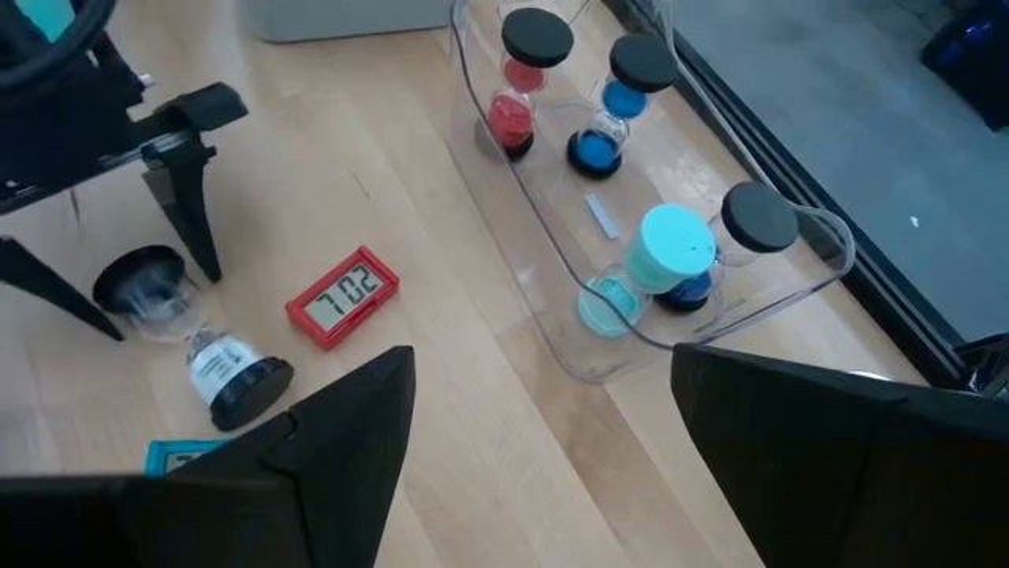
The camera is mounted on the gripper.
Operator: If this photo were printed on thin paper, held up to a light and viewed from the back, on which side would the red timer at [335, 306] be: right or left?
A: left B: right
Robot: B
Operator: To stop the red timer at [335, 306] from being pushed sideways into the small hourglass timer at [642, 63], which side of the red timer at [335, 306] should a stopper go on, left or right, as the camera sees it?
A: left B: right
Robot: B
